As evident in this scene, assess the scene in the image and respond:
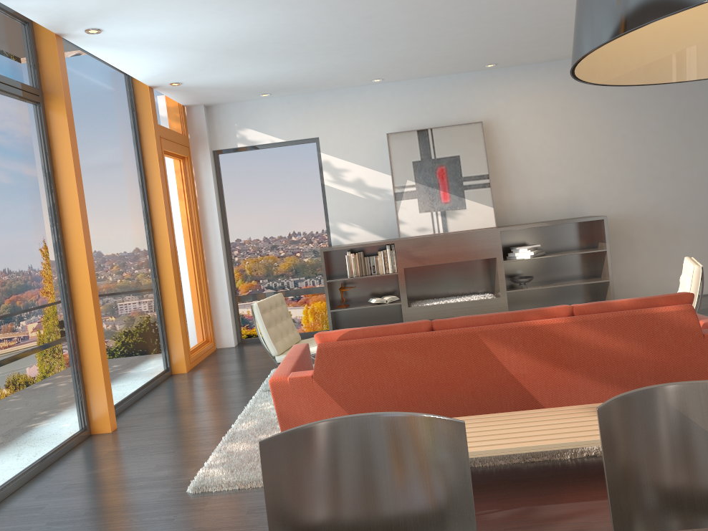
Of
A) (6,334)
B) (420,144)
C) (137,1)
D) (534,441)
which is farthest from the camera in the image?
(420,144)

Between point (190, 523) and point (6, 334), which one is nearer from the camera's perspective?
point (190, 523)

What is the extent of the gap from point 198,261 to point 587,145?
16.9 feet

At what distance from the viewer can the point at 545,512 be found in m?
2.97

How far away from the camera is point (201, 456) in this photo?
4.26m

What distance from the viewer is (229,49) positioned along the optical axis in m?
5.81

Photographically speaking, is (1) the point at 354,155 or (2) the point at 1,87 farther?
(1) the point at 354,155

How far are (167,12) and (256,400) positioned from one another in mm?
3153

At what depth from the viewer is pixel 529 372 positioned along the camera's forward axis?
11.4ft

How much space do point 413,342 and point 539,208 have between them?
207 inches

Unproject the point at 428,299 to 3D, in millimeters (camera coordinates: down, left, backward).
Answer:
(402, -886, -7606)

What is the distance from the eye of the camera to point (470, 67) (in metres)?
7.79

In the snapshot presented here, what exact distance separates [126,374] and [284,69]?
352 cm

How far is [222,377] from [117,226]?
6.07 feet

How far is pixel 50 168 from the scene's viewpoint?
4880 mm

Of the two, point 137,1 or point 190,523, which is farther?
point 137,1

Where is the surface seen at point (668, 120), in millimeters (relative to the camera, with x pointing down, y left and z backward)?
(-1823, -3945, -7970)

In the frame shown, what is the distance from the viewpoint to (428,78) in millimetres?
8063

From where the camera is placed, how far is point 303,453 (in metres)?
1.53

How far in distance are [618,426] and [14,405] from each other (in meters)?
3.95

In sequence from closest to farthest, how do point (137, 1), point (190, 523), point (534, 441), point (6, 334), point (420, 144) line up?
point (534, 441) → point (190, 523) → point (6, 334) → point (137, 1) → point (420, 144)

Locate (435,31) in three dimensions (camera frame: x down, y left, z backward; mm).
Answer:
(-2231, -776, -6047)

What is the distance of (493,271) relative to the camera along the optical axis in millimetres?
7548
